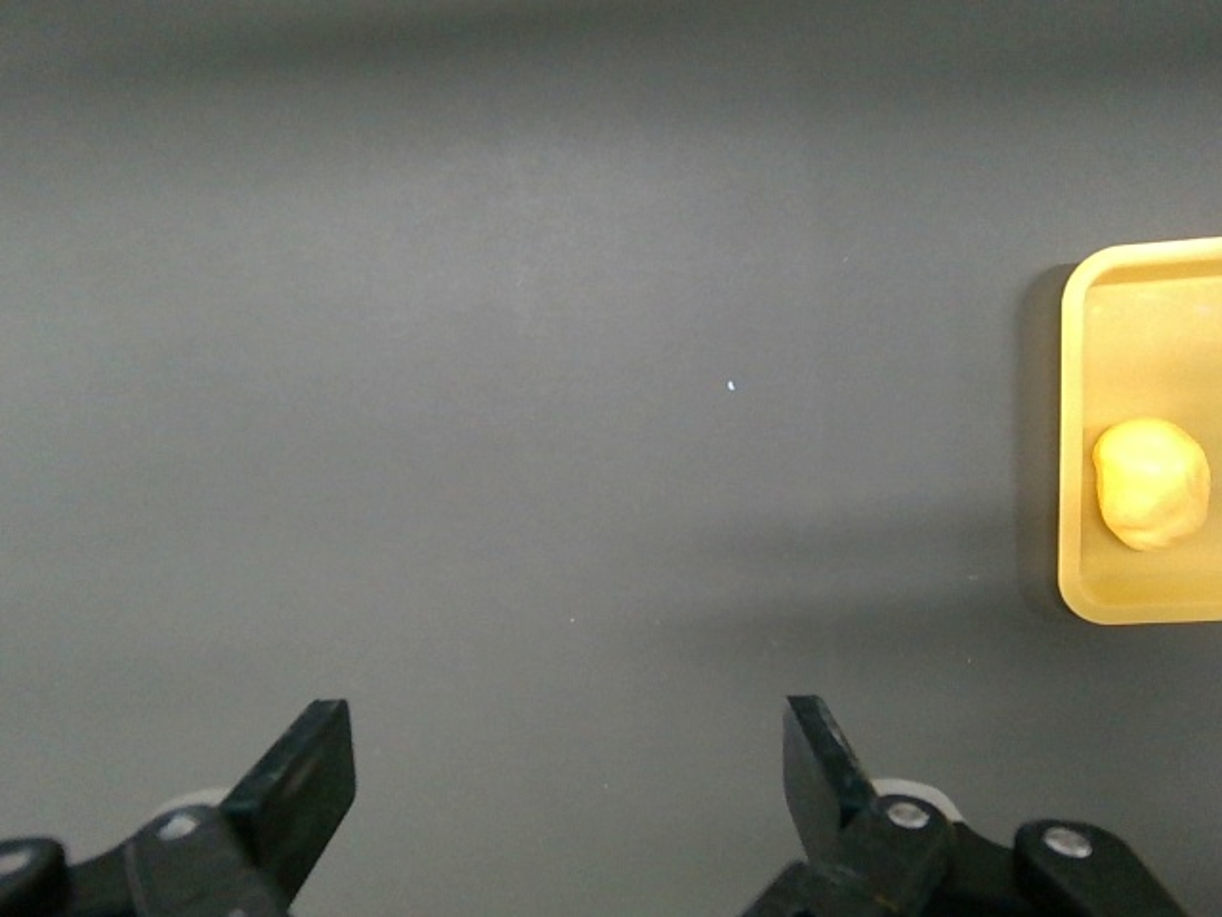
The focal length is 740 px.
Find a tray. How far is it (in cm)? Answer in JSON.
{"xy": [1146, 306], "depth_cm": 51.4}
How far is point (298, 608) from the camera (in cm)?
60.4
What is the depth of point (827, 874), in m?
0.09
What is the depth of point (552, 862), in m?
0.62
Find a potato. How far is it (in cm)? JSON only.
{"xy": [1154, 482], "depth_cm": 48.0}
